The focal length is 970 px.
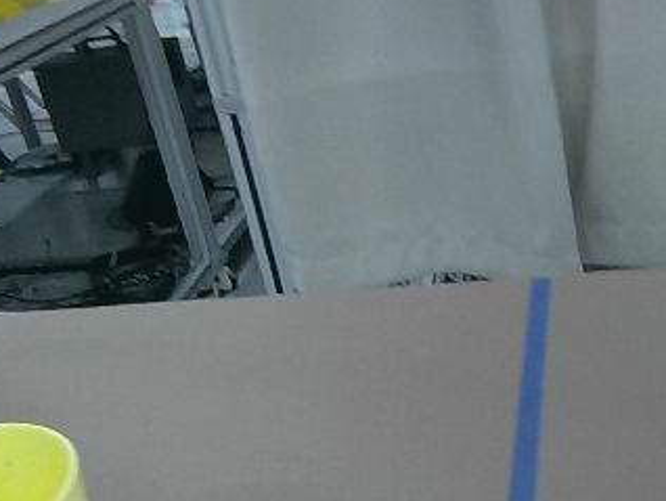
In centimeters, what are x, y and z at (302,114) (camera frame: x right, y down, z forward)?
(-3.4, -15.4, 113.0)

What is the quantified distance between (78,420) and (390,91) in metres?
0.702

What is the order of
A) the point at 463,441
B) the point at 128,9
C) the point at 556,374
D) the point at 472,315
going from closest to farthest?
the point at 463,441, the point at 556,374, the point at 472,315, the point at 128,9

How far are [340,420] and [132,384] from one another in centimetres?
12.8

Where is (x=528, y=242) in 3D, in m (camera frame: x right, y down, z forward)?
(0.222, -0.010, 1.095)

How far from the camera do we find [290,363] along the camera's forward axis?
494 mm

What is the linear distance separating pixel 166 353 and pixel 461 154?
646mm

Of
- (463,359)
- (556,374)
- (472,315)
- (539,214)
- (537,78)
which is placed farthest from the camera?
(539,214)

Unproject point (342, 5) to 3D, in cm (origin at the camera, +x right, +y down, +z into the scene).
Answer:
(1.1, -26.5, 108.8)

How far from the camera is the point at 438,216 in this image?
115.8 centimetres

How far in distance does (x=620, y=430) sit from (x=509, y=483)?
0.053 meters

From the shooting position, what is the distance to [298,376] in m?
0.481

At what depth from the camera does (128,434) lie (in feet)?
1.520

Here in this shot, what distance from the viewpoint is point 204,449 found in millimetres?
439

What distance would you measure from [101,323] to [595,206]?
0.661m

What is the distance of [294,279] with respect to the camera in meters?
1.190

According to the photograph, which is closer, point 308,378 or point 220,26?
point 308,378

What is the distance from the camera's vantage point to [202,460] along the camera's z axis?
430 mm

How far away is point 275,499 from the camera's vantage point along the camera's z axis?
1.291 feet

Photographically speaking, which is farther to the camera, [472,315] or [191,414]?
[472,315]

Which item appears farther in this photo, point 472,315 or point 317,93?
point 317,93

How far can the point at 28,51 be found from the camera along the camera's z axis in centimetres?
187.6

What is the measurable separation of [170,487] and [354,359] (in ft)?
0.380
